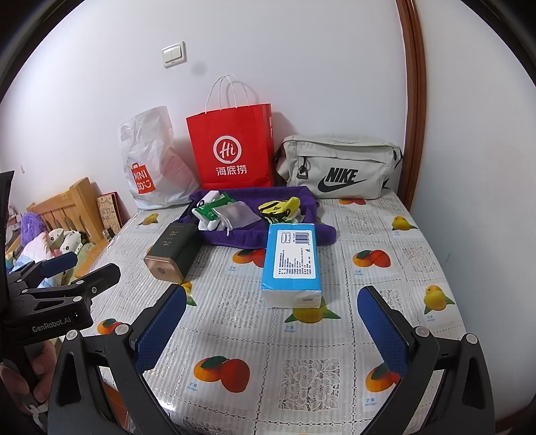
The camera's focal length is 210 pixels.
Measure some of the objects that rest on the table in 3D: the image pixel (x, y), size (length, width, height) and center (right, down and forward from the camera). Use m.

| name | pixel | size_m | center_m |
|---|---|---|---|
| blue and white box | [290, 278] | [0.147, 0.089, 0.061] | [0.043, 0.084, 0.350] |

